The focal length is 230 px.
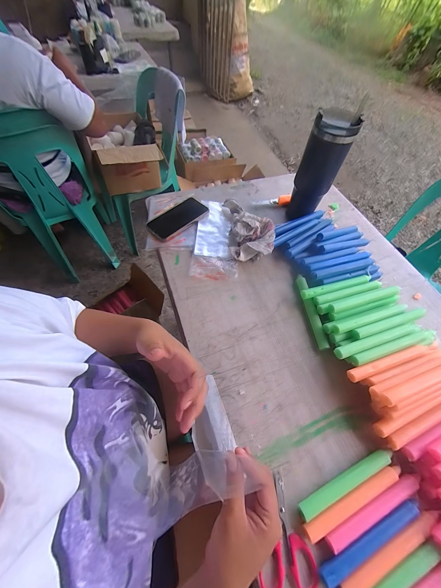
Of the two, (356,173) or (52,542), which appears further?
(356,173)

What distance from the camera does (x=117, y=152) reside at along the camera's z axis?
913 mm

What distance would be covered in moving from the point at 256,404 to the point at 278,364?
81 millimetres

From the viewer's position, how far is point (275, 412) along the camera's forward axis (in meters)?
0.37

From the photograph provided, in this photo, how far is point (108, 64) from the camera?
1.13m

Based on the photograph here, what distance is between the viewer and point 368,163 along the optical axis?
2135 mm

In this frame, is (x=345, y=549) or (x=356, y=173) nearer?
(x=345, y=549)

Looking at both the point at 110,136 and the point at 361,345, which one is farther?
the point at 110,136

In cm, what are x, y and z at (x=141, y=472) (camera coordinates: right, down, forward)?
(-9.8, 22.1, 28.0)

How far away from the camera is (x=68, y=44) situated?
123.7 cm

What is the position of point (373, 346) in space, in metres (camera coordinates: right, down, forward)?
(0.265, 0.090, 0.392)

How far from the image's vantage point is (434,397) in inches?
13.96

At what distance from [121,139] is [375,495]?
1.52 m

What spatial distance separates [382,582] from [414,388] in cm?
23.2

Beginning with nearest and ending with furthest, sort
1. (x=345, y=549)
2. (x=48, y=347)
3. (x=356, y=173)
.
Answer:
(x=48, y=347), (x=345, y=549), (x=356, y=173)

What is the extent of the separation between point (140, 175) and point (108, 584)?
1.21 metres

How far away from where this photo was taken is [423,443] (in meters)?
0.33

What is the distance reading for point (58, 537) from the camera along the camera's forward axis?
17.6 centimetres

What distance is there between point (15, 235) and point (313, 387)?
179.6 cm

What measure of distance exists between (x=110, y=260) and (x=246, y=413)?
1.26m

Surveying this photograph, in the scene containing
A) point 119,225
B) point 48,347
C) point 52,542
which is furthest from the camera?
point 119,225

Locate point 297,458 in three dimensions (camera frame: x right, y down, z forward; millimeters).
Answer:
(116, 247, 338)

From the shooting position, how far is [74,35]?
1128 mm
